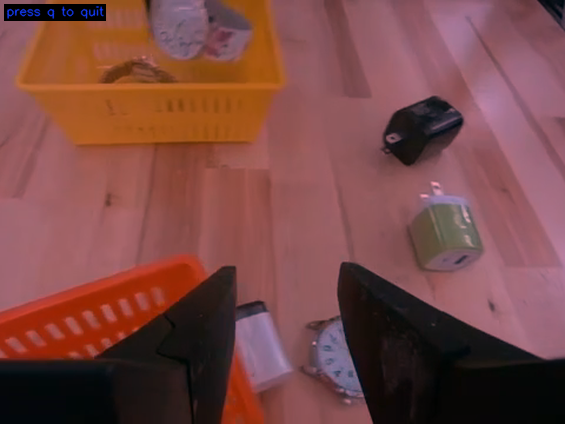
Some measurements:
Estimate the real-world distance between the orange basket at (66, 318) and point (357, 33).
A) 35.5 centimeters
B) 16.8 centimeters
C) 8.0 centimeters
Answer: A
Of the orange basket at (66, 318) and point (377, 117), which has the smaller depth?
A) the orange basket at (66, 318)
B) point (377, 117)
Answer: A
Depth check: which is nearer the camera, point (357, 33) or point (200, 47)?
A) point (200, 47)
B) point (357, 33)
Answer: A
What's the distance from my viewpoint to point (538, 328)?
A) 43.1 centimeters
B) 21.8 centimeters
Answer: B
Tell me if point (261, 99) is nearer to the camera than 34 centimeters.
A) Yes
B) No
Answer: A
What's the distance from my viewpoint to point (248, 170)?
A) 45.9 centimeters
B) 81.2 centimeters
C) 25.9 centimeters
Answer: C
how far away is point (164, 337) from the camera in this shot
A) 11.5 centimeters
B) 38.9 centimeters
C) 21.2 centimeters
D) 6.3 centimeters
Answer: D
